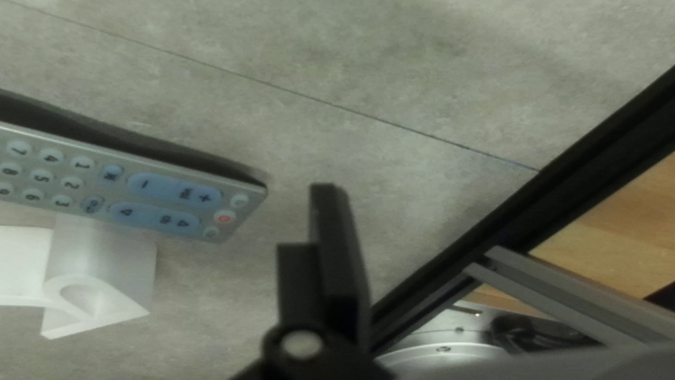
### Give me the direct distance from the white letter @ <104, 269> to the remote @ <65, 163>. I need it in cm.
Approximately 6.8 centimetres.

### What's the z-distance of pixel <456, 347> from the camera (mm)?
The depth is 481 millimetres.

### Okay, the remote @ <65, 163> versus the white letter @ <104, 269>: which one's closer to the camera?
The remote is in front.

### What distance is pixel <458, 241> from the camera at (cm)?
About 38.3 centimetres.

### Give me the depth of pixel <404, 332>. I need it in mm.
I'd estimate 474 millimetres.

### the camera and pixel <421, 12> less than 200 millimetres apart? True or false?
false

